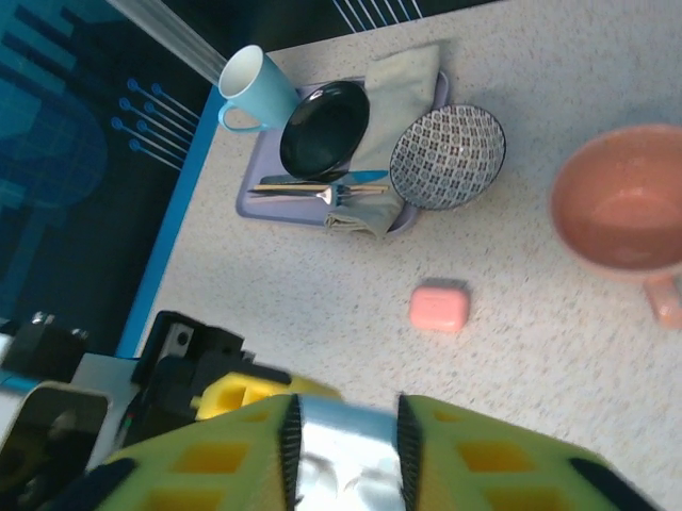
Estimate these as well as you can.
Does a 30 millimetres opening suffice to grasp the pink case at [439, 309] across its width? (Y/N) -> N
Say the depth of the pink case at [439, 309]. Tell me briefly. -> Somewhere near 413 millimetres.
